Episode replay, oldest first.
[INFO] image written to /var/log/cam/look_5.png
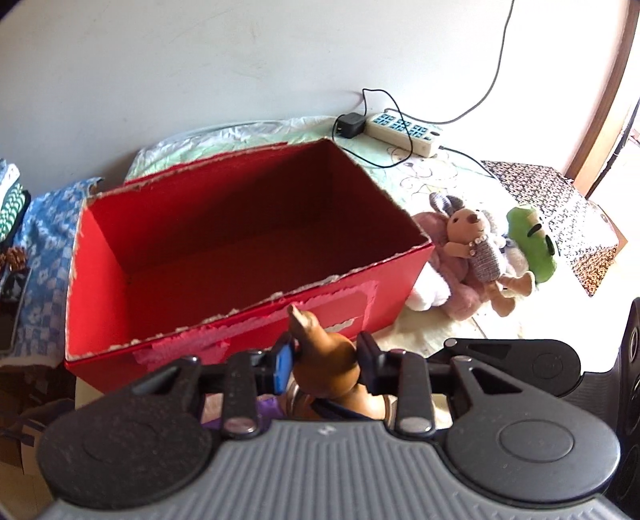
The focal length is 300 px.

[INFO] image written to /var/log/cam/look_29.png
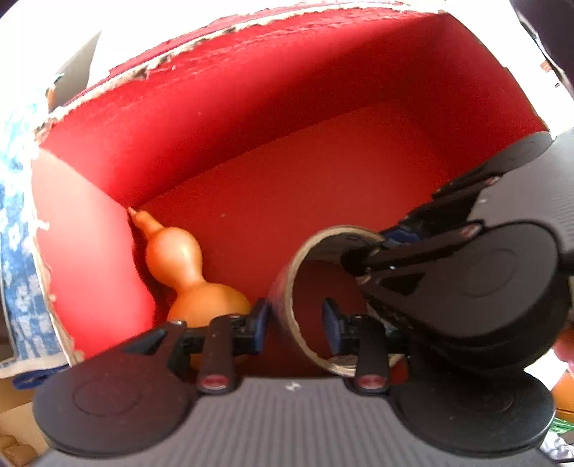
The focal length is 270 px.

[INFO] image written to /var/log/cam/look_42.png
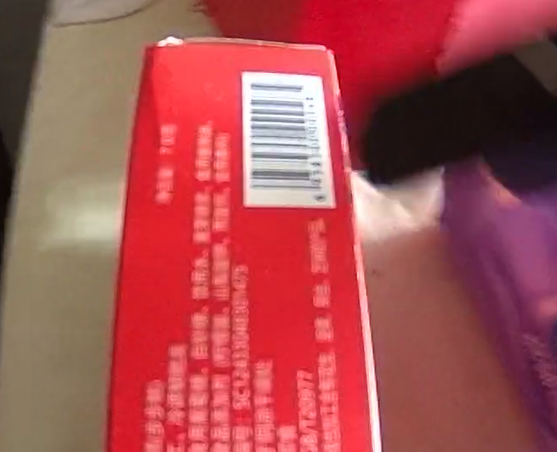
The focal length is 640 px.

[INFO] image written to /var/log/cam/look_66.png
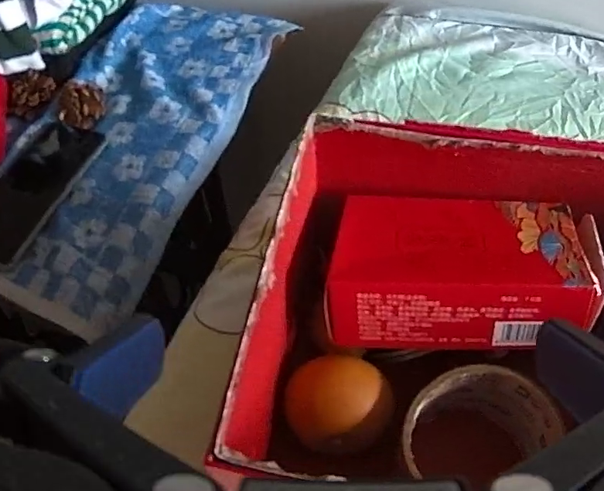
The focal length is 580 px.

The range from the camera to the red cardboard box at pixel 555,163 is 11.2 inches.
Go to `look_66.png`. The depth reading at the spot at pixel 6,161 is 19.3 inches.
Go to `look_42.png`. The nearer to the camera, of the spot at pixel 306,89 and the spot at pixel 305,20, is the spot at pixel 306,89.
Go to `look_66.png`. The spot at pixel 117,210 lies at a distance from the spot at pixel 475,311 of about 12.1 inches.
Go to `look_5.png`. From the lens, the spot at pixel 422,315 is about 13.0 inches away.
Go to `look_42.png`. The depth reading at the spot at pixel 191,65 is 5.1 inches.
